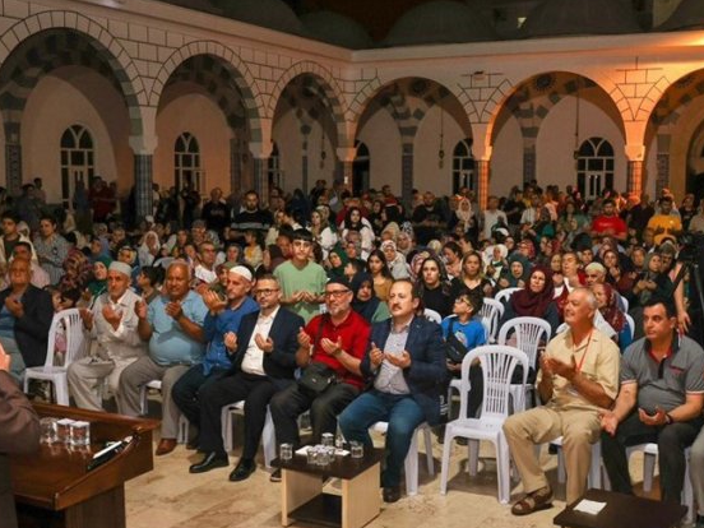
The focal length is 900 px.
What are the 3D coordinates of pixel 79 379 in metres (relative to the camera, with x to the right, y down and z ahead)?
(-2.11, 0.89, 6.95)

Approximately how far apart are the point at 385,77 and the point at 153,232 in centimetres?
1053

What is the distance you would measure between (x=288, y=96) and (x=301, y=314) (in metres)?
15.9

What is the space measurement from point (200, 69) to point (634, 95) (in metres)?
9.24

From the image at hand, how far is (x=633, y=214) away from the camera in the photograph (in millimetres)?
15414

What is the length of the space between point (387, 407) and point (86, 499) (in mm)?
2980

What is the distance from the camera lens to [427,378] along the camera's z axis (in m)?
5.74

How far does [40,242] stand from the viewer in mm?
10411

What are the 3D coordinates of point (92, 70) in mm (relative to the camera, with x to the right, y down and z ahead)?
(-5123, -3812, 17810)

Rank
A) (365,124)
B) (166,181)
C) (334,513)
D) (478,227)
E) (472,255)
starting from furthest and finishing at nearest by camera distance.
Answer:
1. (365,124)
2. (166,181)
3. (478,227)
4. (472,255)
5. (334,513)

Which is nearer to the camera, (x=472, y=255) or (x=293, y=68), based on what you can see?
(x=472, y=255)

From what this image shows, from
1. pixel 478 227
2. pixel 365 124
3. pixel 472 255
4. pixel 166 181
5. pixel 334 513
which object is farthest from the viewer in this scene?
pixel 365 124

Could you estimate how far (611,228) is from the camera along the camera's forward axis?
12.4 metres

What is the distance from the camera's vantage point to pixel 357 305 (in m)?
7.39

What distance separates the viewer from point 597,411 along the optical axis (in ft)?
17.8

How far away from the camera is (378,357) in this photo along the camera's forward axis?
224 inches

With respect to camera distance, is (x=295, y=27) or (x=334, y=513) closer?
(x=334, y=513)

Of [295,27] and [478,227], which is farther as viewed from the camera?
[295,27]

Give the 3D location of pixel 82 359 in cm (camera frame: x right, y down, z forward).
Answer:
(-215, 76, 715)

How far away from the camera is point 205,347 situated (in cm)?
691

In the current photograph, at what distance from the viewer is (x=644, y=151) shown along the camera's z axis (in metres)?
19.4

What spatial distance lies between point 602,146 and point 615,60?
4082 mm

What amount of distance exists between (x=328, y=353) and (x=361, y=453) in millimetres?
894
